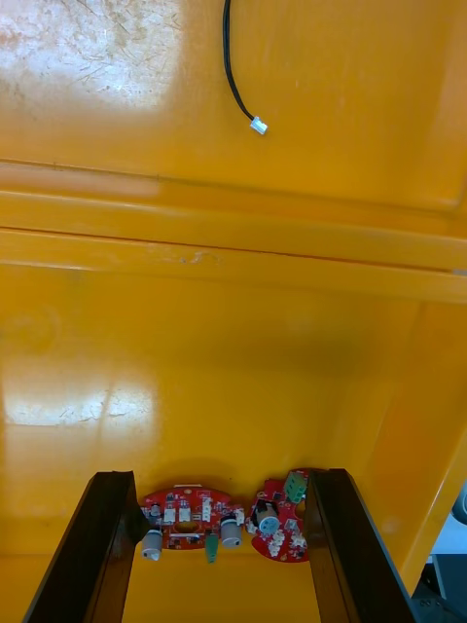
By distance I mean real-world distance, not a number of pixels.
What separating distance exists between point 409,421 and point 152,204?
8.79 inches

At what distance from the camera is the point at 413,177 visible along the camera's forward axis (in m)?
0.22

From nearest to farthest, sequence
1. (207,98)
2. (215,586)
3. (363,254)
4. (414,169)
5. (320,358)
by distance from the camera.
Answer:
(363,254) < (207,98) < (414,169) < (320,358) < (215,586)

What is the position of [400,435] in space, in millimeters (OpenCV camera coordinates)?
(124, 94, 267)

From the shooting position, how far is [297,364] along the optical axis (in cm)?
26.0

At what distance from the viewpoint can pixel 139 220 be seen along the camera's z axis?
0.504ft

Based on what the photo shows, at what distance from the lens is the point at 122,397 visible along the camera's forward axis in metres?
0.26

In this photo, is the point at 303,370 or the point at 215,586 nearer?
the point at 303,370

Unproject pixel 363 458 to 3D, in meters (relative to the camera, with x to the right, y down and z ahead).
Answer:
(0.109, 0.123, 0.299)

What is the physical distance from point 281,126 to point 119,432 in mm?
224

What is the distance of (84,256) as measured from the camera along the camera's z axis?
0.16 meters

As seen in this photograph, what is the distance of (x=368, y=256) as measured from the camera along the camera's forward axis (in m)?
0.17

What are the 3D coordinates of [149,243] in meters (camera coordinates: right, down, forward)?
(-0.031, -0.024, 0.157)

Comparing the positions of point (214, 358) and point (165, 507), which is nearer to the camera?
point (214, 358)

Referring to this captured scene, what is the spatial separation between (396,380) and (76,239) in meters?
0.23

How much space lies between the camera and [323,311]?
0.25 meters

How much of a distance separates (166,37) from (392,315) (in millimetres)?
207

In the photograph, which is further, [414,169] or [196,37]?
[414,169]

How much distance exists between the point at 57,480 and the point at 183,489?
0.308 ft

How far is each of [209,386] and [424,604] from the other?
58.4 cm

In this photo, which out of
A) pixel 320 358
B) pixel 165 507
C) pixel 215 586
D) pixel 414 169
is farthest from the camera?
pixel 215 586

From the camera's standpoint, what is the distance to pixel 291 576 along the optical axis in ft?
1.06

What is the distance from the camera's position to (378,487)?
0.957 ft
